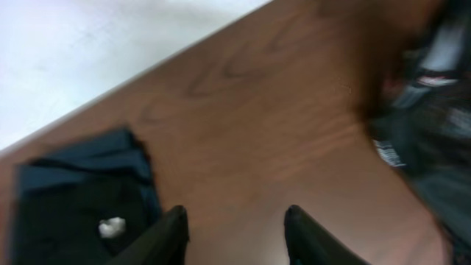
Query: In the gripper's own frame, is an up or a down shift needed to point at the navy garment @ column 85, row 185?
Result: Down.
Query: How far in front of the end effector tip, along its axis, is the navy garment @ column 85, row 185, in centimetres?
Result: 25.9 centimetres.
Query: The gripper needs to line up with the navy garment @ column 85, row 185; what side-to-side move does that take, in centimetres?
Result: Left: 26.3 centimetres.
